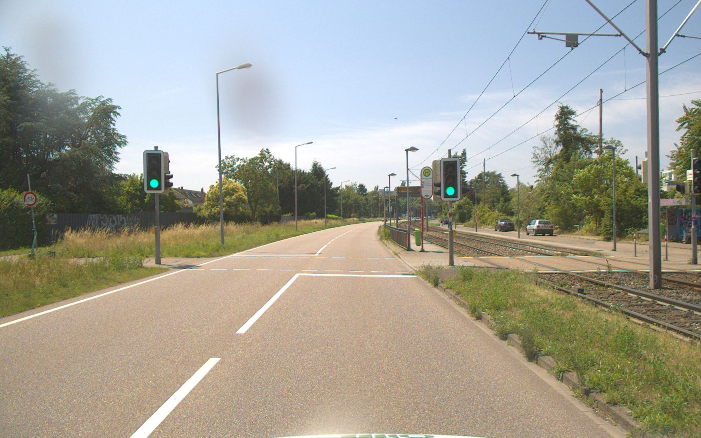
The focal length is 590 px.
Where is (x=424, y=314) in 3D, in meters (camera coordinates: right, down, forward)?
(1.12, 1.53, 9.62)

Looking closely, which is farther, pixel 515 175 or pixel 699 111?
pixel 515 175

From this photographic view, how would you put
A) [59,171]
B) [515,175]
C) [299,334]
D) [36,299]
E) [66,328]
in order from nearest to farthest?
[299,334]
[66,328]
[36,299]
[59,171]
[515,175]

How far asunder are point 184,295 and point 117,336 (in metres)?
4.34

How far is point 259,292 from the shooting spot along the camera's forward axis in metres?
12.3

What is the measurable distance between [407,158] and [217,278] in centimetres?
1393

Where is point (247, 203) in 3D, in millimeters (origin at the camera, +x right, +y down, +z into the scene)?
(-14433, -1448, 78066)

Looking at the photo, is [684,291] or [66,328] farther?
[684,291]

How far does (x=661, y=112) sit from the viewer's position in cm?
1426

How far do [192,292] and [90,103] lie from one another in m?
37.8

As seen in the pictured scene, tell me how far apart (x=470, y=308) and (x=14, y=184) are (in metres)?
34.3

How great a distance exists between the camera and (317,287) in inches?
521

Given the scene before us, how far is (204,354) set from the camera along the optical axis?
21.9 feet

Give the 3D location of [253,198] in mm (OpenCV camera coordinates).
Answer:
(-13763, -2180, 78825)

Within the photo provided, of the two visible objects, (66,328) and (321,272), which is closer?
(66,328)

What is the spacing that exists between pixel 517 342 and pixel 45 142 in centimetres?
3882

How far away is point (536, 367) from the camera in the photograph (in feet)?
20.5

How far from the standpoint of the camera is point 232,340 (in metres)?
7.40

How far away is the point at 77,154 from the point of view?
37.3m

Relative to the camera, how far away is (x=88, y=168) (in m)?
39.7

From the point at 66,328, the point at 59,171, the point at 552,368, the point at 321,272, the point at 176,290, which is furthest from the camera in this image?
the point at 59,171

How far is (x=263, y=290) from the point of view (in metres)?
12.5

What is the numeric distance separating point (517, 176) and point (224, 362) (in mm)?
39553
